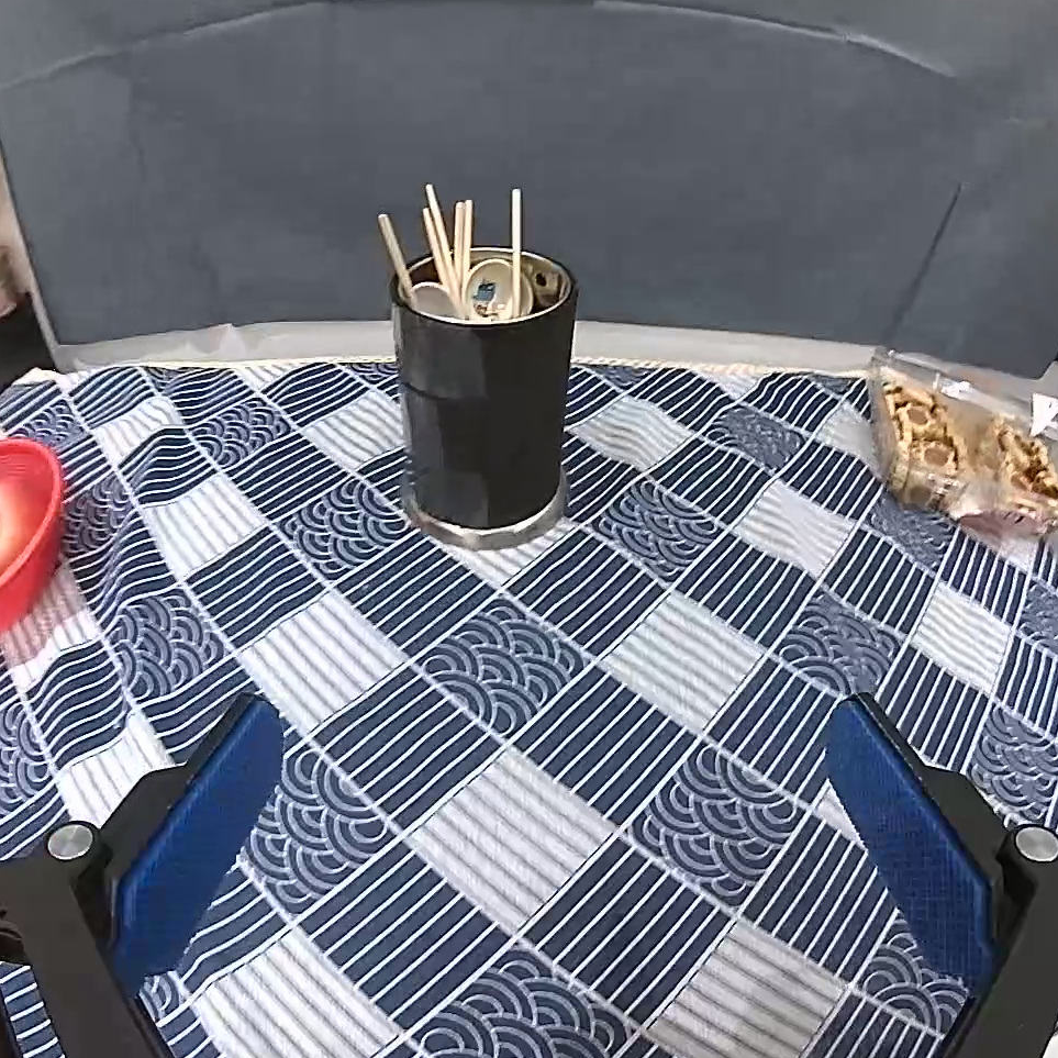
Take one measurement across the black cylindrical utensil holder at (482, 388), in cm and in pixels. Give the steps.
Real size ~ 9.4 cm
Edges: (403, 407), (564, 397)
Size in pixels = sqrt((564 - 403)**2 + (407 - 397)**2) = 161 px
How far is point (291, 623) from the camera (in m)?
0.384
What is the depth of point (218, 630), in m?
0.375
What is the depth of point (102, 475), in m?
0.458
